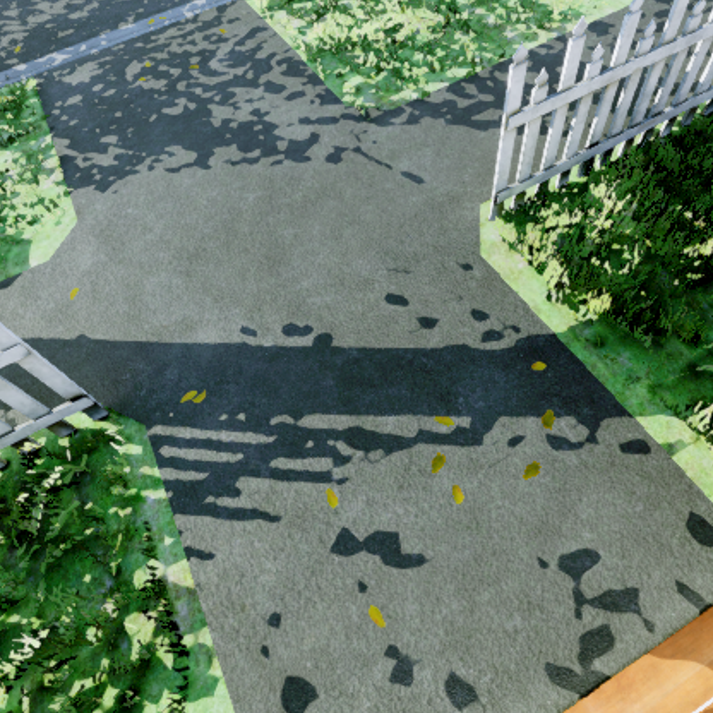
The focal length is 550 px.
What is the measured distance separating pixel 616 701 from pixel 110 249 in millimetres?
3884

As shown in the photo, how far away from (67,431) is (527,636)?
8.70 ft

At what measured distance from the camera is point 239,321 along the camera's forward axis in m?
3.50

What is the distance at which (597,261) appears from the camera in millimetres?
3241

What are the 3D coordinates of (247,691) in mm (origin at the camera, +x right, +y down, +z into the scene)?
(-464, 1426, 2457)

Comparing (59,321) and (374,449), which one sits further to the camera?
(59,321)

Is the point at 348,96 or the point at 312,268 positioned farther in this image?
the point at 348,96

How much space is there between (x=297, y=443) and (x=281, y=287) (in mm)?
1107

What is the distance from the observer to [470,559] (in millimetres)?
2601

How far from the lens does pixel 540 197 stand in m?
3.65

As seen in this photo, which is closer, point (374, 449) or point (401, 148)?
point (374, 449)

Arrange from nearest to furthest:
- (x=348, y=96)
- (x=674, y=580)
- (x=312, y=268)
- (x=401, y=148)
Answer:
(x=674, y=580) → (x=312, y=268) → (x=401, y=148) → (x=348, y=96)

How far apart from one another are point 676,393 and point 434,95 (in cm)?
297

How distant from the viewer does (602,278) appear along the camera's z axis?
10.3 ft

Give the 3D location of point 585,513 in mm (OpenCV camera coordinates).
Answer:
(1083, 733, 2637)

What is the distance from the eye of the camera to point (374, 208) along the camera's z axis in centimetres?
385

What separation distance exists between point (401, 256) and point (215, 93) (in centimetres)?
257

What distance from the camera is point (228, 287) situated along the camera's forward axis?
365 centimetres

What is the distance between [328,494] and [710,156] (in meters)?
3.42

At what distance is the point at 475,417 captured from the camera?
2954mm

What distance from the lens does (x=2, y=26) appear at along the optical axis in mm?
5919

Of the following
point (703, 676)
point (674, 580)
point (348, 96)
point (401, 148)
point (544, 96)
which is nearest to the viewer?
point (703, 676)

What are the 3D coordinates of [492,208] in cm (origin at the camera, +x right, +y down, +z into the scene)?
(90, -99, 356)
